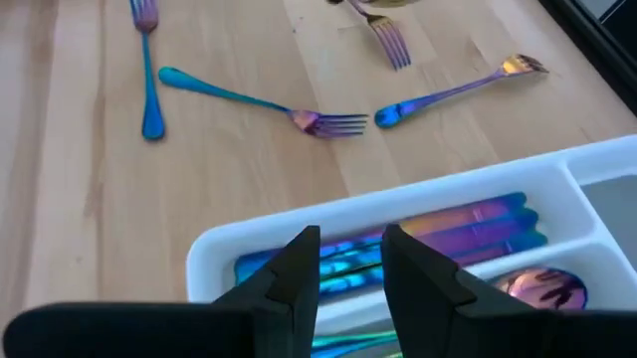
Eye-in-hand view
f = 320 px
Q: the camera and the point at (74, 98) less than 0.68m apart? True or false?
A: true
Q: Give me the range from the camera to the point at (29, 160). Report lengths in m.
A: 0.261m
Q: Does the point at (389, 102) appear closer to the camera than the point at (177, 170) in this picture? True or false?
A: false
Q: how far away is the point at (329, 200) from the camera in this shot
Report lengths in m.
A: 0.259m
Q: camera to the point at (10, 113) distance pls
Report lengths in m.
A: 0.279m
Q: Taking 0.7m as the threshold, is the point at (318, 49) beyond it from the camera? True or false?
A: false
